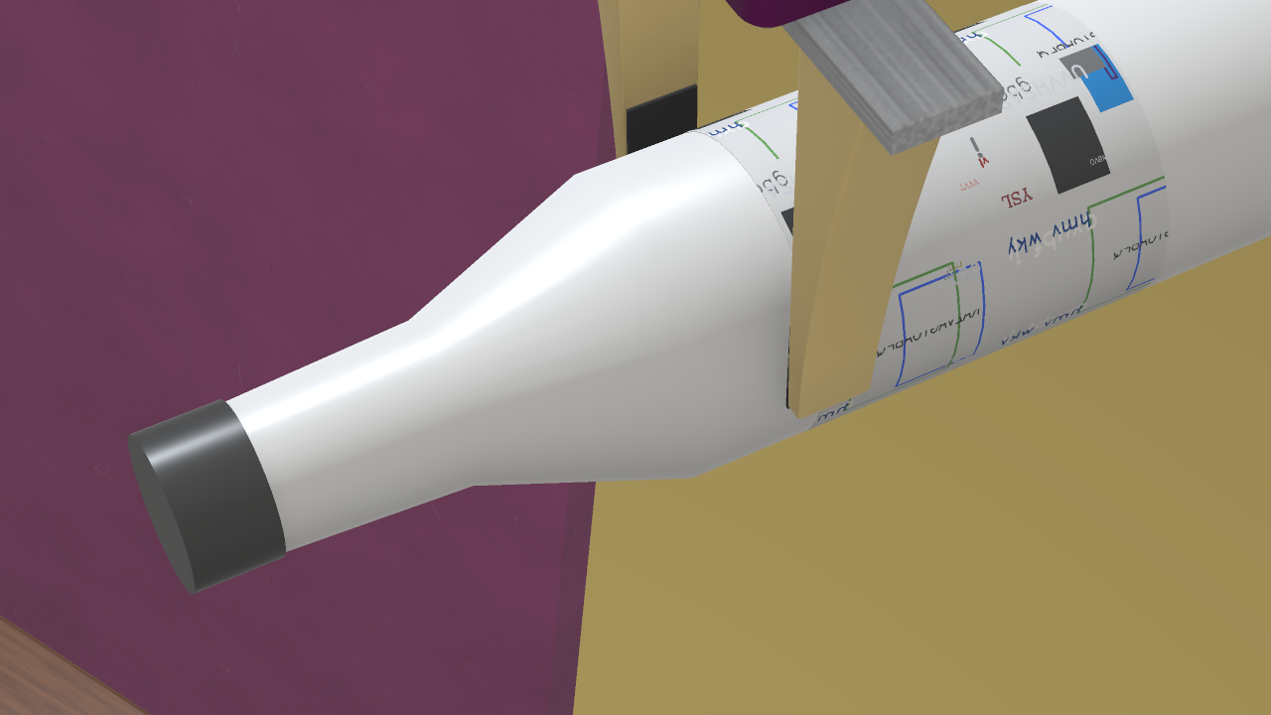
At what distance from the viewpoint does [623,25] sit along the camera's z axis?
50.4 cm

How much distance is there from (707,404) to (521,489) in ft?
1.869

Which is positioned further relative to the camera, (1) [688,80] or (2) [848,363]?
(1) [688,80]

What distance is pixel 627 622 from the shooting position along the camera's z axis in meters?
1.684

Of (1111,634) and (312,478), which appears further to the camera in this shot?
(1111,634)

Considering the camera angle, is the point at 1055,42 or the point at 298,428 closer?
the point at 298,428

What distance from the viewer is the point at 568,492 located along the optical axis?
103.9 cm

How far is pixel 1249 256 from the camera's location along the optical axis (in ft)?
6.264

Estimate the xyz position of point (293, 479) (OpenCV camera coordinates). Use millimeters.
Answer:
(-59, 21, 479)

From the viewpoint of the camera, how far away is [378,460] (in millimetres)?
483

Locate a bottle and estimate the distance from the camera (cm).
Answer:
(698, 289), 48.7 cm

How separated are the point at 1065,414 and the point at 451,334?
1357mm

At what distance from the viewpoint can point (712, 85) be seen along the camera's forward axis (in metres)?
1.977

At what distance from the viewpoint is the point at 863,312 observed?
479mm

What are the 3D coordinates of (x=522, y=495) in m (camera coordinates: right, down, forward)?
(-0.043, 0.052, 1.059)

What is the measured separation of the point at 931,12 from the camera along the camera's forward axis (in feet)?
1.404

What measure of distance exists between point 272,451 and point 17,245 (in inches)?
28.26

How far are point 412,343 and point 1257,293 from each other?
4.831 ft
